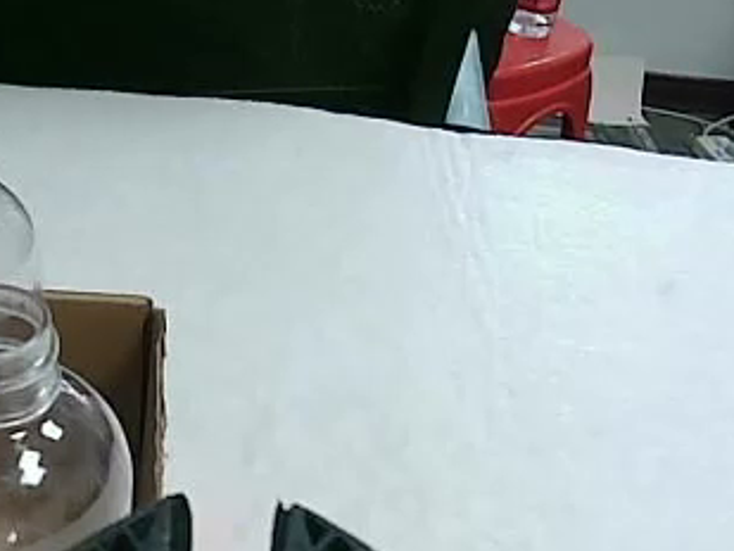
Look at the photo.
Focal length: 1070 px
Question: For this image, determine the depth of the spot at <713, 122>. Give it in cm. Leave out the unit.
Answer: 243.8

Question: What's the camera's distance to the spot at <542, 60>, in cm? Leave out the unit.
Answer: 145.3

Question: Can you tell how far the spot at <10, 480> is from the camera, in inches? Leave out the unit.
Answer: 5.8

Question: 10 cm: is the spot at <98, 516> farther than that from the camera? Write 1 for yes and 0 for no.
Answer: 1

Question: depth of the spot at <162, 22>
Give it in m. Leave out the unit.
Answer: 0.601

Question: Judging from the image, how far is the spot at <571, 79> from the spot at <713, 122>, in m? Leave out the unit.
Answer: 1.045

